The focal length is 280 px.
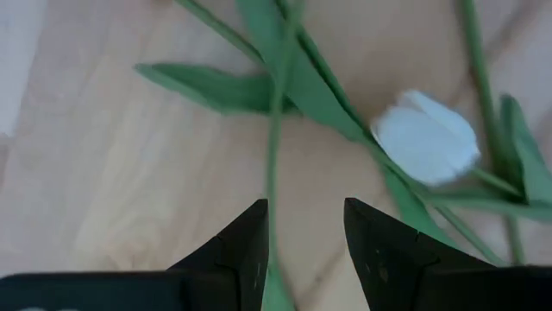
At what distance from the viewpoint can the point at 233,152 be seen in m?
0.148

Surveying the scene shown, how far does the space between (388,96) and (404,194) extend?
5.2 centimetres

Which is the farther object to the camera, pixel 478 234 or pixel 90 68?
pixel 478 234

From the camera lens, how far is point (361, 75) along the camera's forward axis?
0.134 meters

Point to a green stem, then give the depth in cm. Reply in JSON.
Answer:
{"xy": [273, 164], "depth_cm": 14.9}

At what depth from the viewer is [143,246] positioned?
0.168m

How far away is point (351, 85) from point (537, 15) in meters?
0.086

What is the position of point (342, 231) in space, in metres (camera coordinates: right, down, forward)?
(0.038, 0.043, 0.163)

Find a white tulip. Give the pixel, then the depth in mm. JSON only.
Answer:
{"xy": [427, 147], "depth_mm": 119}

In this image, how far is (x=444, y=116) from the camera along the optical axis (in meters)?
0.120

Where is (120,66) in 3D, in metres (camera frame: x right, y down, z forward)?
(-0.077, -0.044, 0.134)

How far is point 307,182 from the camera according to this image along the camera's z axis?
0.153 meters

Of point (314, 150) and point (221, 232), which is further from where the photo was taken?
point (314, 150)

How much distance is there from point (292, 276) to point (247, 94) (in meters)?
0.114

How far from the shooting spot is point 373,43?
0.423ft

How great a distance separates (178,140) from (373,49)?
107 mm

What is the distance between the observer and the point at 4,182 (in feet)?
0.510

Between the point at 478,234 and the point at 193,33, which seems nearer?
the point at 193,33

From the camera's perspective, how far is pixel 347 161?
148 mm
